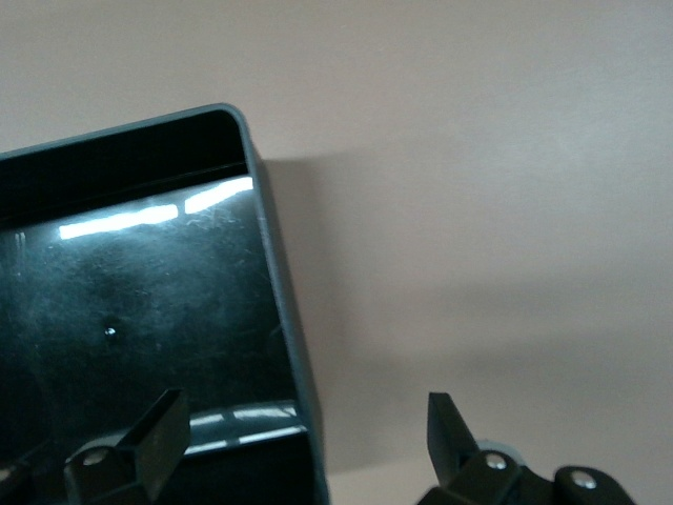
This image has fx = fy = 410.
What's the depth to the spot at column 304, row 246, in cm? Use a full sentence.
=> The spot at column 304, row 246 sits 32 cm from the camera.
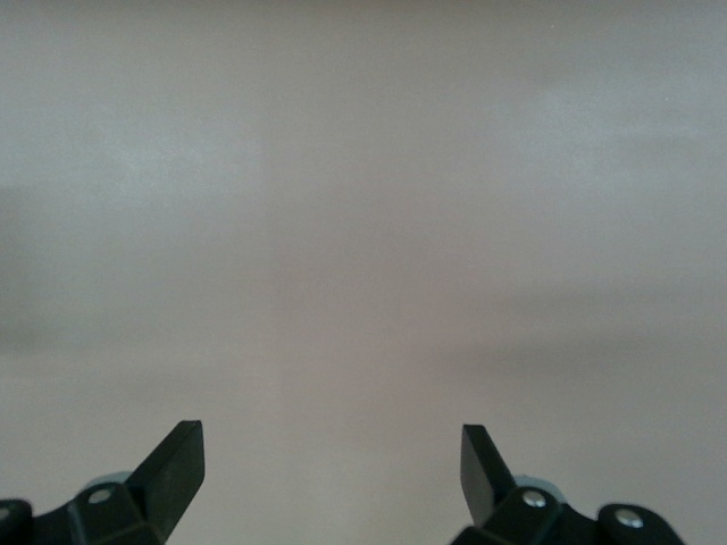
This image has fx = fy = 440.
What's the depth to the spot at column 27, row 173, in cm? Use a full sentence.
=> The spot at column 27, row 173 sits 55 cm from the camera.
